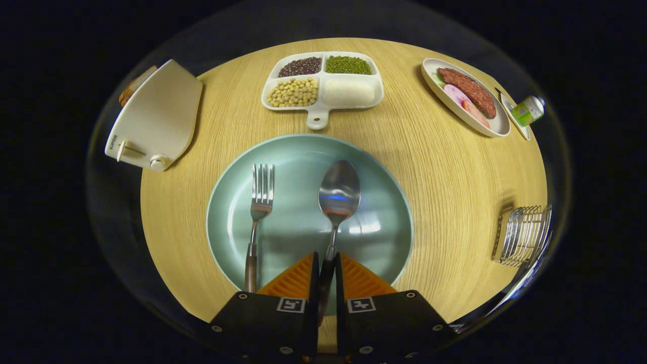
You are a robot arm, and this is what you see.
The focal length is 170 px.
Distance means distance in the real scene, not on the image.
From the spot at pixel (200, 254) to the spot at pixel (221, 147) it is 17 cm.
The distance between the lens and the spot at pixel (291, 215) is 16 cm.
Seen from the camera, the spot at pixel (261, 198) lies at a depth of 16 cm.
The spot at pixel (317, 182) sits 16 cm from the camera.
The distance between the camera and the spot at pixel (200, 254) comes out to 16 cm.
The spot at pixel (194, 220) has a depth from the camera of 17 cm.
Relative to the camera, the spot at pixel (221, 147) sits at a depth of 18 cm.
